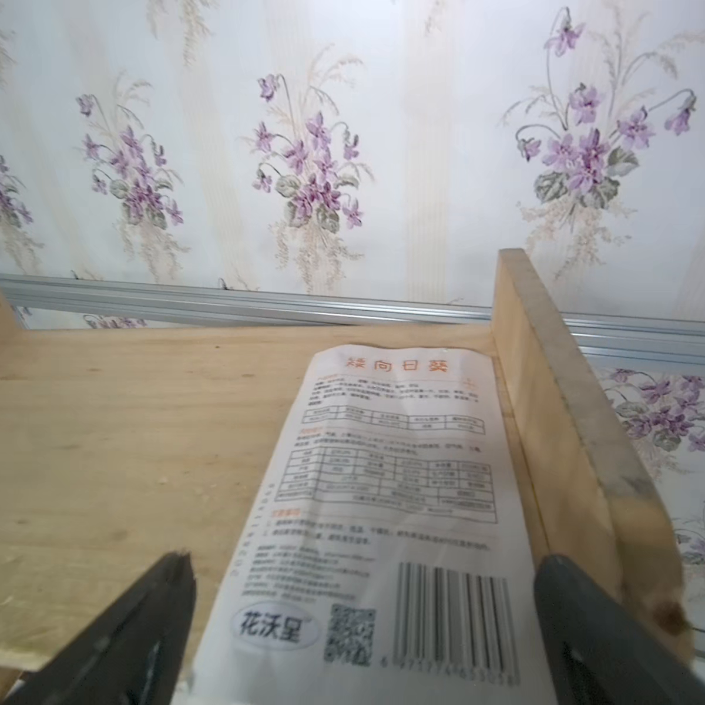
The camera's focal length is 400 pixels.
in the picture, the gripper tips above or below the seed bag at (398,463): below
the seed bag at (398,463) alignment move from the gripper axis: 18 mm to the right and 34 mm down
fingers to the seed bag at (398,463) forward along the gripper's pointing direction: 76 mm
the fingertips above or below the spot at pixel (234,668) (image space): above
